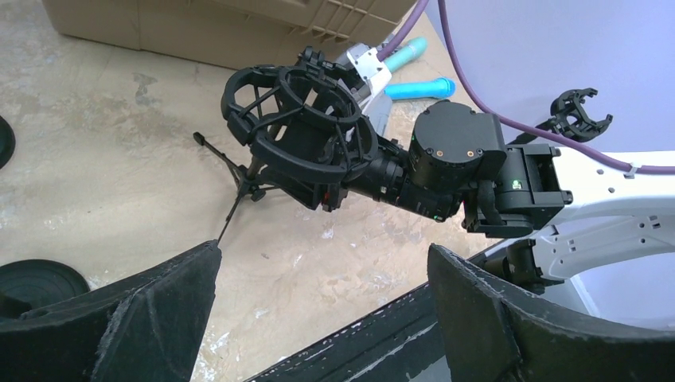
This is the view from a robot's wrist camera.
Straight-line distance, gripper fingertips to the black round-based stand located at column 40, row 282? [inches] 15.2 inches
